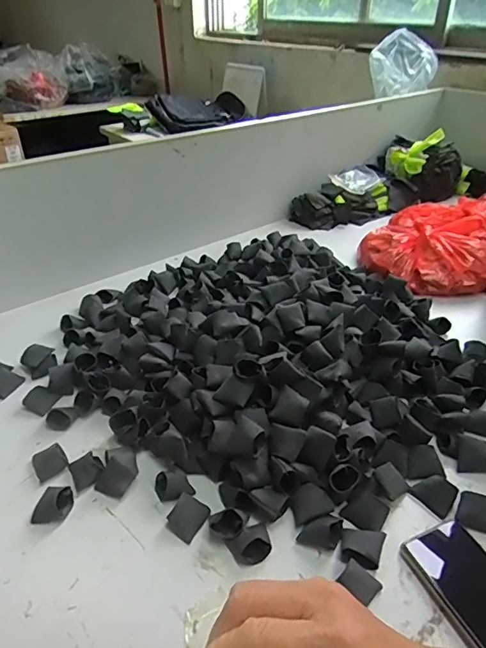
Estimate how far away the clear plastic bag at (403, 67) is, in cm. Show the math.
Edges: (403, 27), (403, 94)
Physical size ≈ 17.4 cm
Size in the image = 94 - 27 = 67 px
Focal length ≈ 470 px
Depth = focal length × physical size / size in the image = 470 × 17.4 / 67 = 122.1 cm
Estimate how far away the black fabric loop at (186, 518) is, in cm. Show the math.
Edges: (198, 500), (175, 535)
Physical size ≈ 4.5 cm
Size in the image = √((198 - 175)² + (535 - 500)²) = 42 px
Depth = focal length × physical size / size in the image = 470 × 4.5 / 42 = 50.4 cm
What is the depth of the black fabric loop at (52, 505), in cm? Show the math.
Edges: (36, 505), (73, 505)
Physical size ≈ 4.1 cm
Size in the image = 73 - 36 = 37 px
Depth = focal length × physical size / size in the image = 470 × 4.1 / 37 = 52.1 cm
